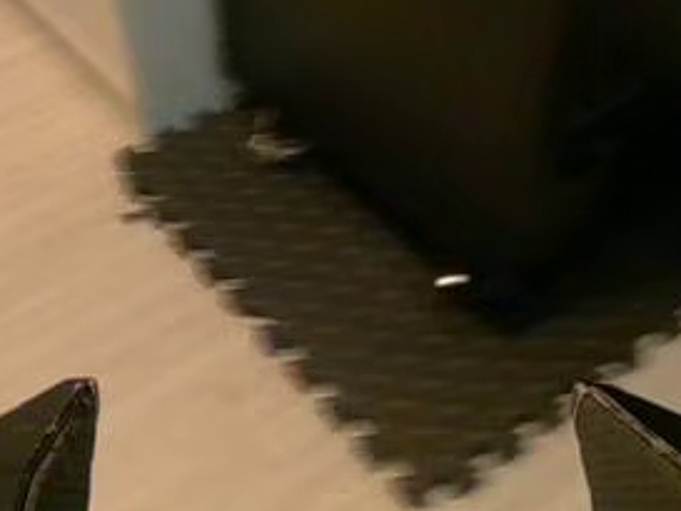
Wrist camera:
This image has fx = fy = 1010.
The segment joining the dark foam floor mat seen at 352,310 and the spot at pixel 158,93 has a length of 35.7cm.
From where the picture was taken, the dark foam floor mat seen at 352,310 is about 103.6cm away.
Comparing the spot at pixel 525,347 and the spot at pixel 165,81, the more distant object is the spot at pixel 165,81.
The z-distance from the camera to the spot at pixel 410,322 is 102.5cm.
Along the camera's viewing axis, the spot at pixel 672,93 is 92.8cm out.
